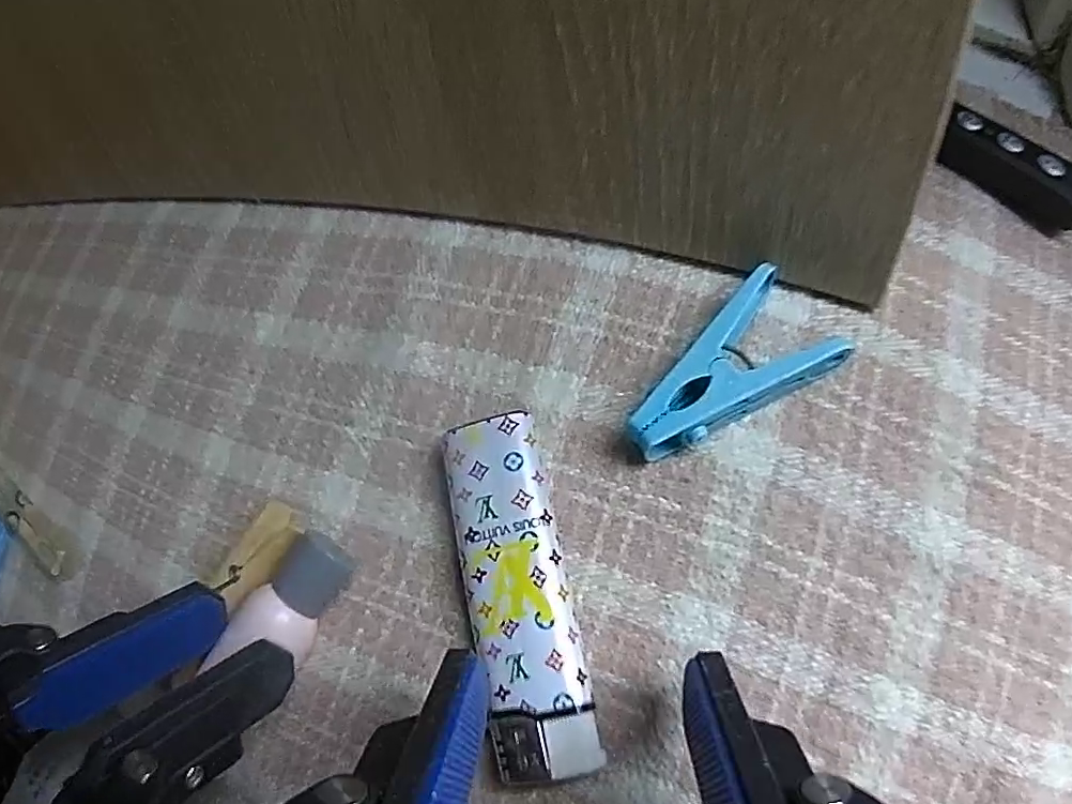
The true width of the patterned white lighter @ (541, 722) is 22 mm.
The longest measurement of the patterned white lighter @ (541, 722) is around 81 mm.
The distance between the lens and the patterned white lighter @ (541, 722) is 129 mm.
